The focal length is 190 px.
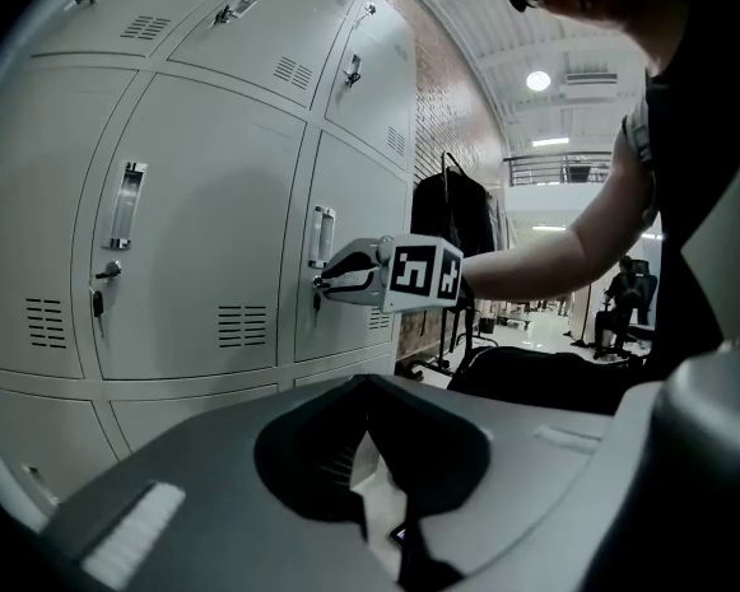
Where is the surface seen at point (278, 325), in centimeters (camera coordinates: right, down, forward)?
(-14.1, 4.6, 28.0)

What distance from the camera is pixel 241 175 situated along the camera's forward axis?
21.1 cm

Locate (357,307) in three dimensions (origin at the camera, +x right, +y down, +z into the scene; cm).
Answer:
(-2.6, 2.4, 39.2)

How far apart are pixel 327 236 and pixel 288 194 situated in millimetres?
94

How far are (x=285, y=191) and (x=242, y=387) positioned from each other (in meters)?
0.304

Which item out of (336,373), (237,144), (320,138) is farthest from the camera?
(336,373)

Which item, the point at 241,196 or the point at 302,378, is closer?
the point at 241,196

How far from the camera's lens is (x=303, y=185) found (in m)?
0.278

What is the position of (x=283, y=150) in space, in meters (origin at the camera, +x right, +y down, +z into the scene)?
(-0.139, -0.228, 0.244)

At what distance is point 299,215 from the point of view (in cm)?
28.3

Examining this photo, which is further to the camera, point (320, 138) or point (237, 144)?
point (320, 138)

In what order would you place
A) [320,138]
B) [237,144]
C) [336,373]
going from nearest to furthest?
[237,144], [320,138], [336,373]

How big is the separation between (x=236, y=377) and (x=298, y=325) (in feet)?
0.405

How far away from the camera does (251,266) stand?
24.3cm

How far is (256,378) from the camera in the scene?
0.259m

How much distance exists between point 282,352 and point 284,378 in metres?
0.048

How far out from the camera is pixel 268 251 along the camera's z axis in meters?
0.257

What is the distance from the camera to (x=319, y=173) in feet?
0.960

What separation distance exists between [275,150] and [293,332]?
0.292 metres

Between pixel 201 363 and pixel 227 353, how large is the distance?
37 mm

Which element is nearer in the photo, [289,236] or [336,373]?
[289,236]

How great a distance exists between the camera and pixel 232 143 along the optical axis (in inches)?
7.51

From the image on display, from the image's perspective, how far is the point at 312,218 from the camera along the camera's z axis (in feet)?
0.974
